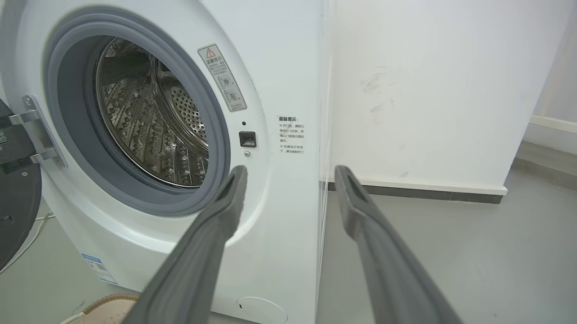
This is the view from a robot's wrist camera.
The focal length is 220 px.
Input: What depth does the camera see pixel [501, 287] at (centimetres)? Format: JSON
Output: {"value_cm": 56.1}
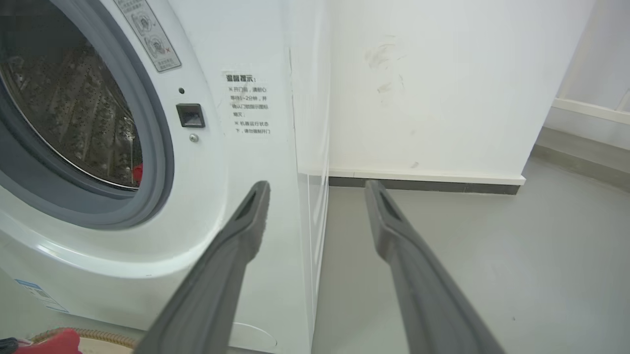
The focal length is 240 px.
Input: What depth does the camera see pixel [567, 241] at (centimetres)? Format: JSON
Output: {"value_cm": 67.0}
